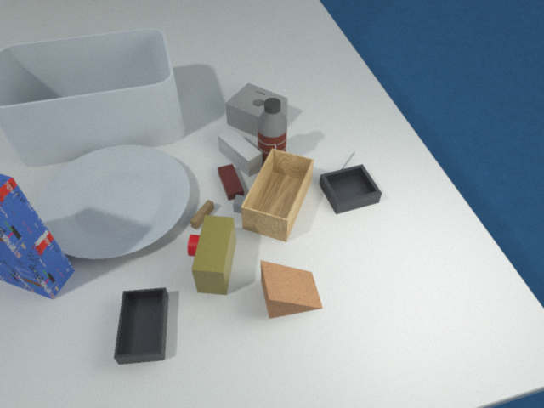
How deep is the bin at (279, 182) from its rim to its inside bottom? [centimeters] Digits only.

6

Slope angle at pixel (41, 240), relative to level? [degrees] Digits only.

90

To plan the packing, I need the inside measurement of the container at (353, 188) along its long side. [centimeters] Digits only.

7

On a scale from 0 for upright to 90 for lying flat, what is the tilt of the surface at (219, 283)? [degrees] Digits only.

0

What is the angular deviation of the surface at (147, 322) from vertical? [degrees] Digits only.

90

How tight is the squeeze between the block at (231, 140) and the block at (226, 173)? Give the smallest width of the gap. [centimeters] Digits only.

1

